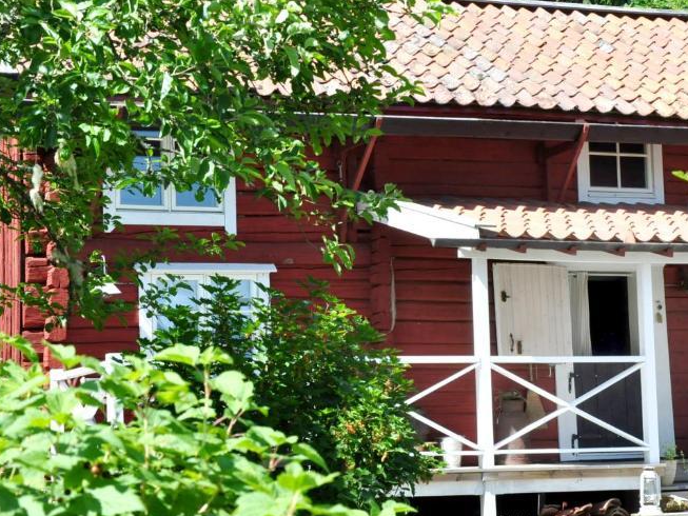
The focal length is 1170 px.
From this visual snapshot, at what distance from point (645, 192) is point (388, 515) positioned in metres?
12.2

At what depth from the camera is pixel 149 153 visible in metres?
7.75

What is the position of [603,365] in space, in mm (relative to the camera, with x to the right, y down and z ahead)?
(3039, 1268, 13606)

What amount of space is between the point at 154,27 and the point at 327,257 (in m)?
1.69

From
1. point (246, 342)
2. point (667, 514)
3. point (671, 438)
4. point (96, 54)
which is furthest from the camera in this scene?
point (671, 438)

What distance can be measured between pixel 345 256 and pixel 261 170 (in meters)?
5.50

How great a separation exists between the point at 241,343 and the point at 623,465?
652cm

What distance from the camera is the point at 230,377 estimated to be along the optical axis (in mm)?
2841

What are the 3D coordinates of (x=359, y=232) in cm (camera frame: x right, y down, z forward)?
(18, -29, 1336)

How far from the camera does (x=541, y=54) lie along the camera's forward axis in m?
14.7

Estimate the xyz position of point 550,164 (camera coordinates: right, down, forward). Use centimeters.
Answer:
(248, -112, 1397)

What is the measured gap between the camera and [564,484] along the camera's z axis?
11928mm

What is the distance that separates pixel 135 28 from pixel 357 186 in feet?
23.4

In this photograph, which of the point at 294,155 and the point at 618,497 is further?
the point at 618,497

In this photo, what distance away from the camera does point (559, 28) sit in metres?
15.7

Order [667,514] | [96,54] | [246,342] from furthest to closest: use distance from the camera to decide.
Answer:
[667,514], [246,342], [96,54]

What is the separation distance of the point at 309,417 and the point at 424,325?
22.3 feet

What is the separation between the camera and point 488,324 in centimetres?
1215

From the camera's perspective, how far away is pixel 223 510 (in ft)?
9.25

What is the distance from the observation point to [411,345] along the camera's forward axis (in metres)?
13.2

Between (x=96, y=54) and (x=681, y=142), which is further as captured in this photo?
(x=681, y=142)

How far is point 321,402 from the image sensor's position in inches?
264

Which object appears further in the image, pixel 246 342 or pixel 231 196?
pixel 231 196
